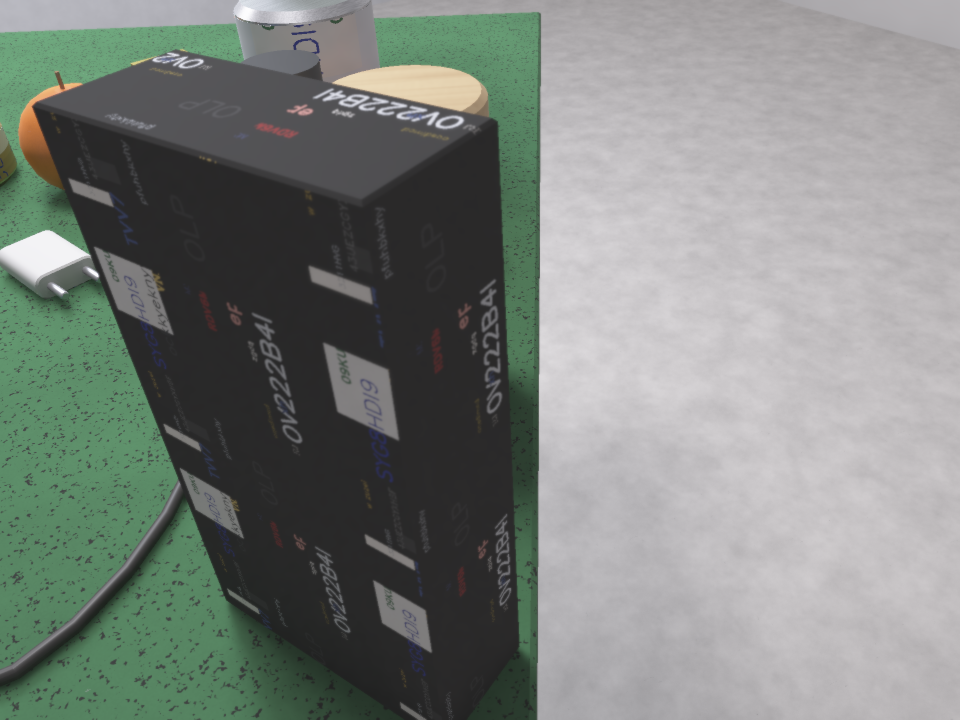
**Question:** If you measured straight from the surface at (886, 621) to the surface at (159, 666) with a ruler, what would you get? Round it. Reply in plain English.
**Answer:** Somewhere around 41 inches.

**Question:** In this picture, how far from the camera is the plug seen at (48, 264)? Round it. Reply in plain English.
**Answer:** Its depth is about 17 inches.

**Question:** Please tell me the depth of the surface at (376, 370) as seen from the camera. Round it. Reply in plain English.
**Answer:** 6 inches.

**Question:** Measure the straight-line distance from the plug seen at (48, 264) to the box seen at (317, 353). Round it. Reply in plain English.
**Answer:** Straight line: 13 inches.

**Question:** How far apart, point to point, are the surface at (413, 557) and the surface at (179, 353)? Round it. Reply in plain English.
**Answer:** About 3 inches apart.

